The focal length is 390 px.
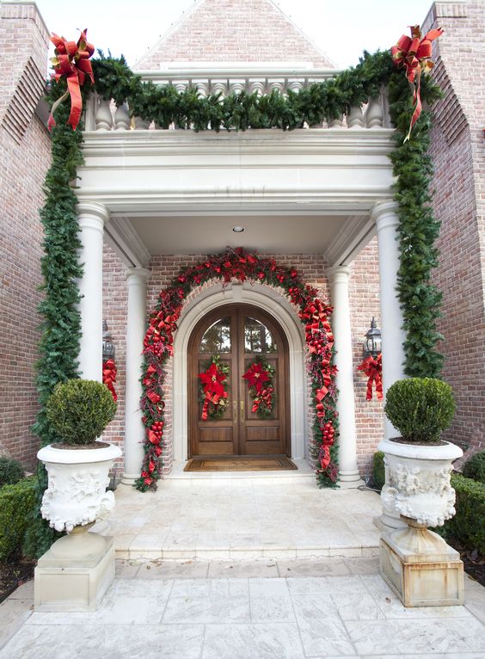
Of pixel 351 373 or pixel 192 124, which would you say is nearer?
pixel 192 124

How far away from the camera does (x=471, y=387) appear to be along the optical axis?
5.32 metres

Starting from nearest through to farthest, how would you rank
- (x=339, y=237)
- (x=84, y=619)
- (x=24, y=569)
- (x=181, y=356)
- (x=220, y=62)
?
(x=84, y=619), (x=24, y=569), (x=339, y=237), (x=181, y=356), (x=220, y=62)

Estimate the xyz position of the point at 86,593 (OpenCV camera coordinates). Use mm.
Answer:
(-1109, 1872, 2793)

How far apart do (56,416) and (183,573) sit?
1698mm

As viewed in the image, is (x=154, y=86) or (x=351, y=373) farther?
(x=351, y=373)

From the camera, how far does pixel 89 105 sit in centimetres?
387

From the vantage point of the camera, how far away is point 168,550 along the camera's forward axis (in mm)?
3582

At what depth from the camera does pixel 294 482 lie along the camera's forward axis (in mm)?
5613

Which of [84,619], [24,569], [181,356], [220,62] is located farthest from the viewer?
[220,62]

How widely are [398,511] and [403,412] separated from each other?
0.76 m

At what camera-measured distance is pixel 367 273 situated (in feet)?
20.9

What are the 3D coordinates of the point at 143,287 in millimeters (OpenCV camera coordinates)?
(-1521, -639, 6023)

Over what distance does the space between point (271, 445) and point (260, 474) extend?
3.52 ft

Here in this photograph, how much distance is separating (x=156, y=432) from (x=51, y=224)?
3.16 m

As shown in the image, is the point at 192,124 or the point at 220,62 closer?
the point at 192,124

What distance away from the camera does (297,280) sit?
589cm

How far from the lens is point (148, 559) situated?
3557 mm

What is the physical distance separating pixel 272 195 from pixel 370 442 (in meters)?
4.05

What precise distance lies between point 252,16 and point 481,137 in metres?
5.56

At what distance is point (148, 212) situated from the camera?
410 centimetres

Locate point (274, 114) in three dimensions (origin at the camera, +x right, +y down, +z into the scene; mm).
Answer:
(301, -2003, 3672)

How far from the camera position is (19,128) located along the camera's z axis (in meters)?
6.07
